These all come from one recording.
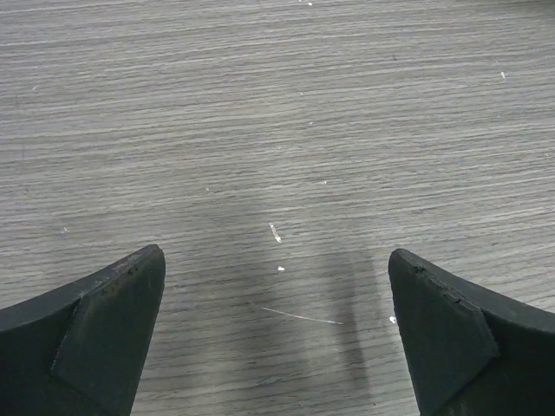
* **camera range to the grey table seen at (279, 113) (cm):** 20
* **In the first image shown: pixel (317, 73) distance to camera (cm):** 21
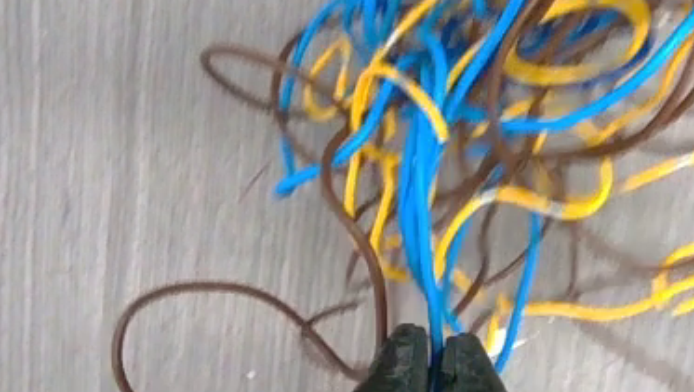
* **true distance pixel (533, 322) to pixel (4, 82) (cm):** 19
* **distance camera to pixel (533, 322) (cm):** 25
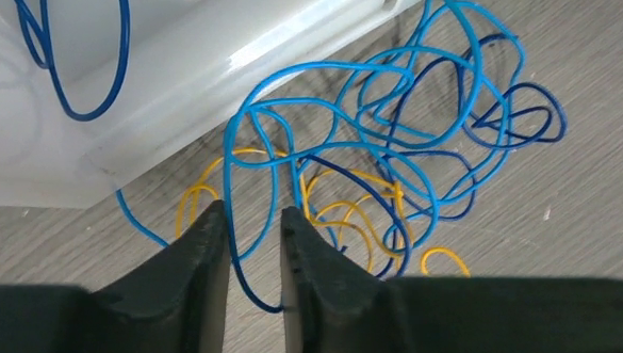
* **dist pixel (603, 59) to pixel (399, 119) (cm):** 11
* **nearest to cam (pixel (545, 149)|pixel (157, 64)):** pixel (157, 64)
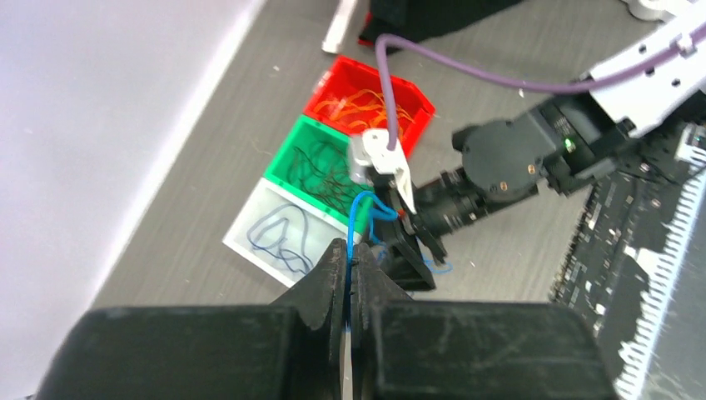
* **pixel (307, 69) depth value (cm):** 70
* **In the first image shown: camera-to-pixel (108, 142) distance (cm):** 20
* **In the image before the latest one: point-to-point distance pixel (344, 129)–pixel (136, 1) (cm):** 9
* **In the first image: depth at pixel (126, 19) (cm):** 22
